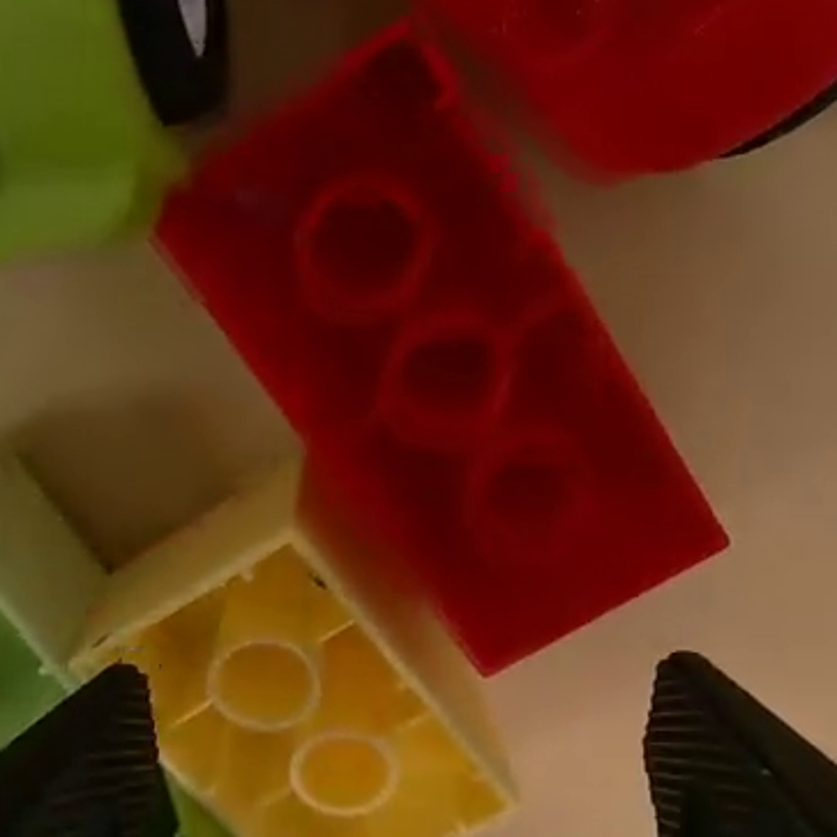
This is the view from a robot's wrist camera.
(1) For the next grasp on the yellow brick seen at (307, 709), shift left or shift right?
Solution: left
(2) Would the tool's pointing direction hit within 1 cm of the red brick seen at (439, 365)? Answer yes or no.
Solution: No.
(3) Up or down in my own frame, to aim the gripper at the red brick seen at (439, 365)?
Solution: up
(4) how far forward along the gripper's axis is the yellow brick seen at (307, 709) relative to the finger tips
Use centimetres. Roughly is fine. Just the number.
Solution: 1
